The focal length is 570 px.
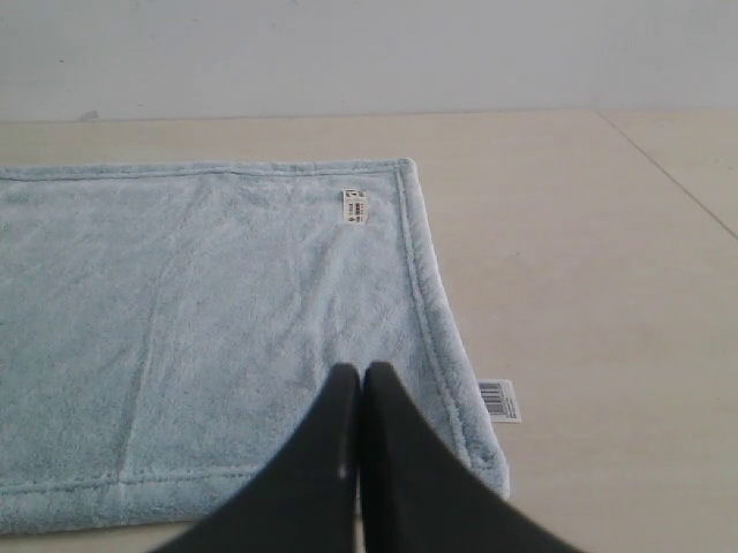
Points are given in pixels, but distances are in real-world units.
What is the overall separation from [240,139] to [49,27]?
21.6 centimetres

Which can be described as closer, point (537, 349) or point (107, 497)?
point (107, 497)

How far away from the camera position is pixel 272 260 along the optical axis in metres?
0.424

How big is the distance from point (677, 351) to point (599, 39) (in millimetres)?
401

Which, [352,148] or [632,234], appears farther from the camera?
[352,148]

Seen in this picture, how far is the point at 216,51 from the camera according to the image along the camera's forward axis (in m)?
0.607

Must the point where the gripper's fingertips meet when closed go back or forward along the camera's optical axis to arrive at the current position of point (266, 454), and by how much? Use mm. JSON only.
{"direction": "forward", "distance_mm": 172}

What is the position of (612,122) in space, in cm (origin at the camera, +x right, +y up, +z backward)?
(28.1, 14.9, -65.6)

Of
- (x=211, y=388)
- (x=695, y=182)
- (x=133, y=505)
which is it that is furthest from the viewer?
(x=695, y=182)

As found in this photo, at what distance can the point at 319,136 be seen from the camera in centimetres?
61.5

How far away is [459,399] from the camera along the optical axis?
12.72 inches

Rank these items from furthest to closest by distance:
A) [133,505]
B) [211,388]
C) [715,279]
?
[715,279] > [211,388] > [133,505]

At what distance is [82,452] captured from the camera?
0.291 metres

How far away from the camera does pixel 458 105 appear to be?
670mm

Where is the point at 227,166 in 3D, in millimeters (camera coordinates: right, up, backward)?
(-132, 82, -540)

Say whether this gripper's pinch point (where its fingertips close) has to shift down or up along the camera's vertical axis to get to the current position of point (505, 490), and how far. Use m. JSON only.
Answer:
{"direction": "down", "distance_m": 0.085}

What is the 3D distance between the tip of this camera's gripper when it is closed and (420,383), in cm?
22.0

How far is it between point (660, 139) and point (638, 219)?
0.182m

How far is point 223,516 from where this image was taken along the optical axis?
0.212 feet

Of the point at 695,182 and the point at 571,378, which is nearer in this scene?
the point at 571,378

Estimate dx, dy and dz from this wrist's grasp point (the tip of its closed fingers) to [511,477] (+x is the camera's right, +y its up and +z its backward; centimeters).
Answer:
(7.4, -8.2, -17.0)

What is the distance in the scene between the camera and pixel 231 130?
0.626 metres

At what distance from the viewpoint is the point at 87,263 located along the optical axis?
0.421m

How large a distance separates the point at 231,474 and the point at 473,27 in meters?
0.512

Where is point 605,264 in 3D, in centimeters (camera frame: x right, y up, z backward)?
(18.2, -0.9, -43.7)

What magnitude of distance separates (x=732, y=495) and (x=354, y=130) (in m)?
0.474

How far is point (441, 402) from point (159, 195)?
0.316 m
